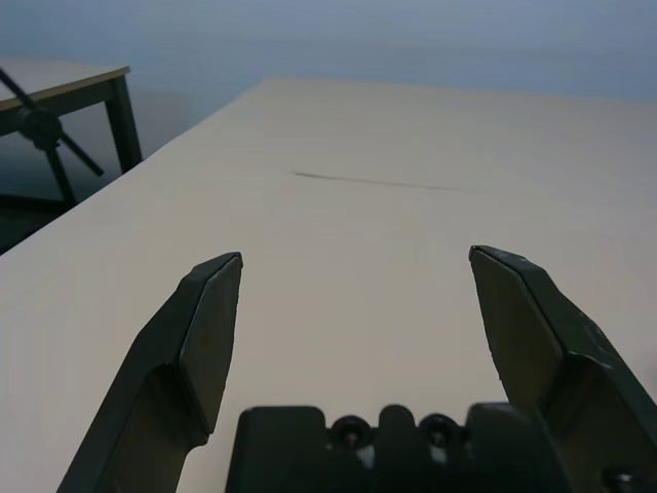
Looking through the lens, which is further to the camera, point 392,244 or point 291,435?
point 392,244

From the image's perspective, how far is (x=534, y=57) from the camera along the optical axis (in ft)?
3.381

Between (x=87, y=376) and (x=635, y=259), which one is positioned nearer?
(x=87, y=376)

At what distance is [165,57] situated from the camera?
1.388m

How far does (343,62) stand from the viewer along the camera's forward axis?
1194 mm

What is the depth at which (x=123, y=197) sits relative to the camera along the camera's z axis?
1.362ft

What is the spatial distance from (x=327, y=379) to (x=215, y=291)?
146 millimetres

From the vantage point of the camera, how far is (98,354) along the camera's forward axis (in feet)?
0.773

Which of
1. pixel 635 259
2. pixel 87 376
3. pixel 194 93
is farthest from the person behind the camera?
pixel 194 93

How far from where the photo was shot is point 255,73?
132.1cm

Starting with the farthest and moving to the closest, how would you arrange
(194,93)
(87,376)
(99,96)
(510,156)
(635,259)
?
(194,93), (99,96), (510,156), (635,259), (87,376)

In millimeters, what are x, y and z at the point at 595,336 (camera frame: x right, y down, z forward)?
(53, 17, 79)

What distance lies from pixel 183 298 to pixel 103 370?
6.77 inches

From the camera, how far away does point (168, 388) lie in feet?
0.260

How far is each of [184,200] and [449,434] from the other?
39.8cm

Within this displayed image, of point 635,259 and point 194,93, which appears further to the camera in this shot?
point 194,93

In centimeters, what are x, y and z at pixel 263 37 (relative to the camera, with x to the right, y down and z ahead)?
(-20.1, -64.7, 124.3)

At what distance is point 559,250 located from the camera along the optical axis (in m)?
0.362

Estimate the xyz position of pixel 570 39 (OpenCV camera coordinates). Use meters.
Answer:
(0.594, -0.511, 0.989)

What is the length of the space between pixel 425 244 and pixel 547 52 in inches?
37.09

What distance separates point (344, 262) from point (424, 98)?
0.668 metres

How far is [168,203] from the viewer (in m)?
0.409

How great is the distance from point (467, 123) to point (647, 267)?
433mm
